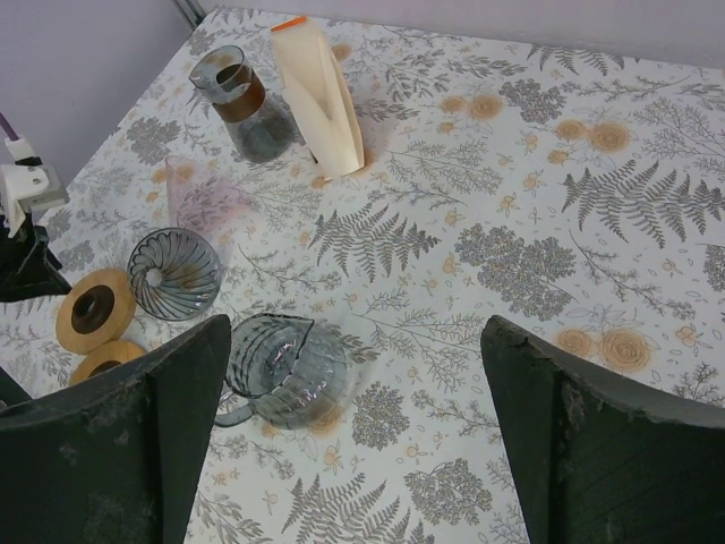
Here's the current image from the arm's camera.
> Quick one: depth of the surface at (219, 381)?
139 mm.
> Give me the range from the camera to the surface at (162, 238).
515 mm.
> Does the surface at (343, 428) lie farther from the camera than the surface at (210, 117)?
No.
> Is distance camera to the surface at (178, 456) smaller than 200 mm?
Yes.
> How far are the surface at (305, 518) and the surface at (219, 381) from each other?
335 mm.
